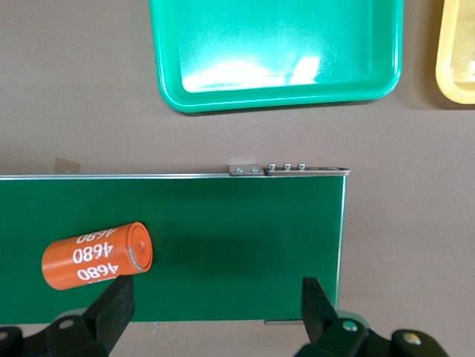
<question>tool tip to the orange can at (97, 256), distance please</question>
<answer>approx. 14.1 centimetres</answer>
